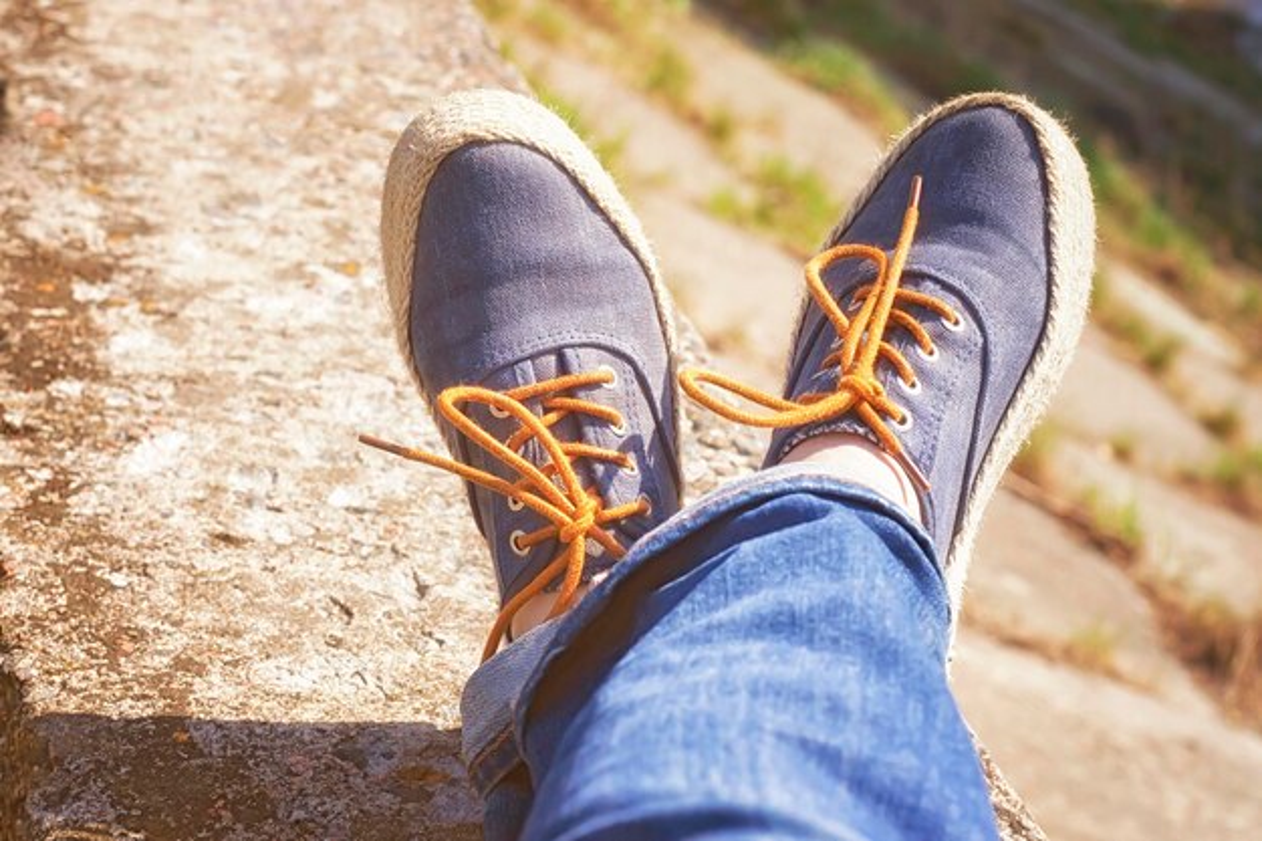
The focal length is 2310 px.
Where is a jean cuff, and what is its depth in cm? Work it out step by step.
Pixel: (545, 642)
Edges: (464, 723), (827, 472)
Apparent span = √((827 - 464)² + (723 - 472)²) = 441 px
Real span ≈ 14.3 cm
Depth = focal length · real span / apparent span = 2310 · 14.3 / 441 = 74.9 cm
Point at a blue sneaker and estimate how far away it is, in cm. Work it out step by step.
Pixel: (531, 341)
Edges: (470, 91), (587, 579)
Apparent span = √((587 - 470)² + (579 - 91)²) = 502 px
Real span ≈ 20.1 cm
Depth = focal length · real span / apparent span = 2310 · 20.1 / 502 = 92.5 cm
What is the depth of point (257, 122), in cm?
114.8
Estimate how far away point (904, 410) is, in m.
0.876
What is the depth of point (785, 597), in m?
0.715
